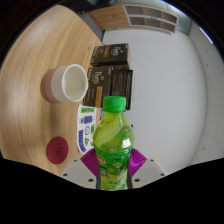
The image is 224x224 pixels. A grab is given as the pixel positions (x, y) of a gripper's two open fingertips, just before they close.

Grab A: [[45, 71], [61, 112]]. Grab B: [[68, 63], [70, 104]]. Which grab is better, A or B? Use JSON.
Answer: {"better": "B", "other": "slips"}

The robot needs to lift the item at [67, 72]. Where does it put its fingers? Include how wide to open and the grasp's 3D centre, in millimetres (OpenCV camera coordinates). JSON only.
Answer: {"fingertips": [[64, 62], [66, 105]], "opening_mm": 90, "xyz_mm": [-95, -54, 150]}

